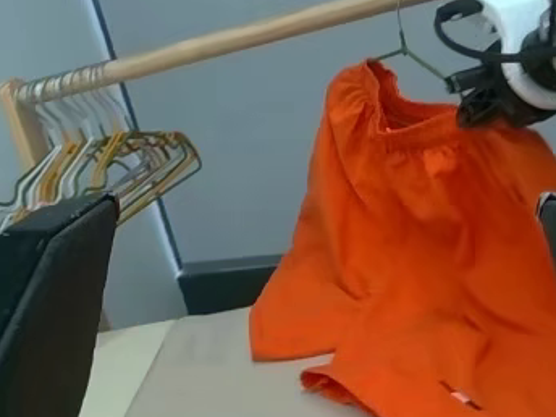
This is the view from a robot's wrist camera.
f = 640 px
Q: Please give distance of pixel x=419, y=294 from pixel x=330, y=403. Answer in cm.
A: 14.2 cm.
Q: How far is pixel x=26, y=314 from pixel x=361, y=382 (cm)?
A: 49.0 cm.
Q: Distance between pixel x=296, y=257 and the shorts located at x=430, y=230 please
Answer in cm.
A: 15.5 cm.
Q: Estimate depth: pixel x=294, y=387. Answer in cm.
A: 56.7 cm.
Q: Distance of the shorts located at x=430, y=230 from the lens (cm)?
A: 59.6 cm.
Q: In terms of depth, which comes first from the camera: pixel x=49, y=112 or pixel x=330, y=403?
A: Pixel x=330, y=403.
Q: Let me know the depth of pixel x=26, y=314. Answer in cm.
A: 6.8 cm.
